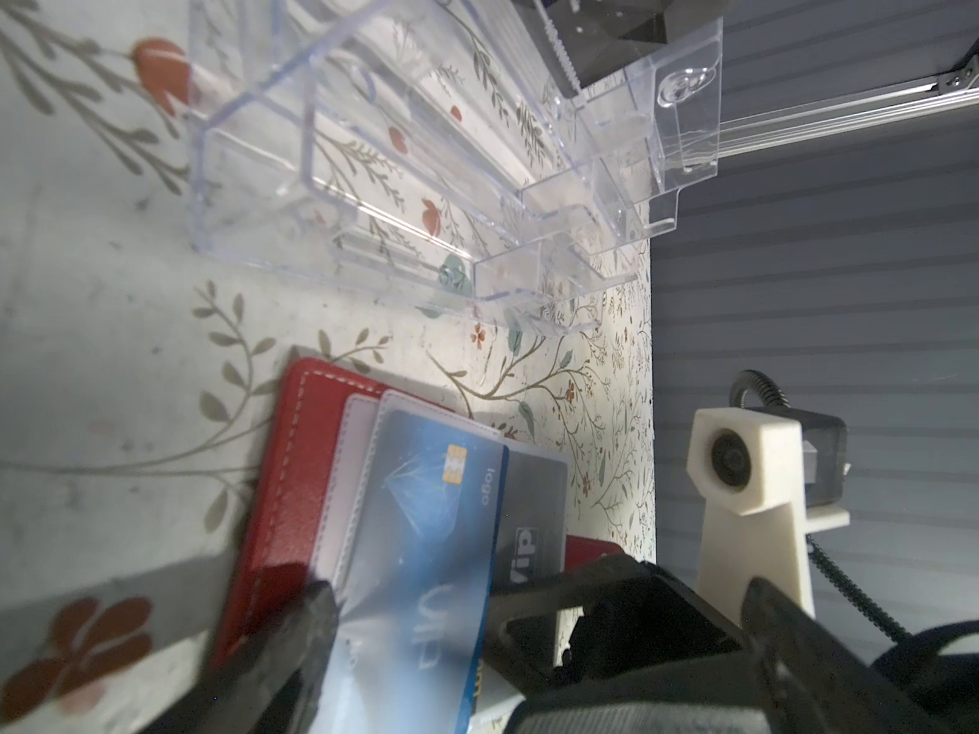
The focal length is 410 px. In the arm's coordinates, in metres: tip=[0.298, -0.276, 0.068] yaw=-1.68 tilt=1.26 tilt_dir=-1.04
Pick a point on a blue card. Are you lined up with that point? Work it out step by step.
Blue card: pixel (420, 526)
Going straight down, the gripper lands at: (407, 579)
Gap right in the image ≈ 0.004 m
Gap up in the image ≈ 0.011 m
Image right, in the arm's axes = (cos(yaw), sin(yaw)) = (cos(-1.68), sin(-1.68)) = (-0.109, -0.994)
Image up, in the arm's axes = (-sin(yaw), cos(yaw)) = (0.994, -0.109)
Move = gap right * image right + gap up * image up = 0.004 * (-0.109, -0.994) + 0.011 * (0.994, -0.109) = (0.010, -0.005) m
New position = tip + move = (0.298, -0.276) + (0.010, -0.005) = (0.308, -0.281) m
Length of the move = sqrt(0.010^2 + (-0.005)^2) = 0.011 m
Lined up (within 0.02 m)? 0.011 < 0.02, so yes
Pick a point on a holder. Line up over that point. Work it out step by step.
Holder: pixel (285, 457)
Going straight down, the gripper lands at: (407, 579)
Gap right in the image ≈ -0.032 m
Gap up in the image ≈ 0.031 m
Image right, in the arm's axes = (cos(yaw), sin(yaw)) = (cos(-1.68), sin(-1.68)) = (-0.109, -0.994)
Image up, in the arm's axes = (-sin(yaw), cos(yaw)) = (0.994, -0.109)
Move = gap right * image right + gap up * image up = -0.032 * (-0.109, -0.994) + 0.031 * (0.994, -0.109) = (0.034, 0.028) m
New position = tip + move = (0.298, -0.276) + (0.034, 0.028) = (0.332, -0.248) m
Length of the move = sqrt(0.034^2 + 0.028^2) = 0.044 m
Lined up before moving (within 0.02 m)? 0.044 >= 0.02, so no
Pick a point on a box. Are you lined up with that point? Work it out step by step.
Box: pixel (246, 185)
Going straight down, the gripper lands at: (407, 579)
Gap right in the image ≈ -0.041 m
Gap up in the image ≈ 0.085 m
Image right, in the arm's axes = (cos(yaw), sin(yaw)) = (cos(-1.68), sin(-1.68)) = (-0.109, -0.994)
Image up, in the arm's axes = (-sin(yaw), cos(yaw)) = (0.994, -0.109)
Move = gap right * image right + gap up * image up = -0.041 * (-0.109, -0.994) + 0.085 * (0.994, -0.109) = (0.089, 0.031) m
New position = tip + move = (0.298, -0.276) + (0.089, 0.031) = (0.387, -0.245) m
Length of the move = sqrt(0.089^2 + 0.031^2) = 0.094 m
Lined up (within 0.02 m)? 0.094 >= 0.02, so no
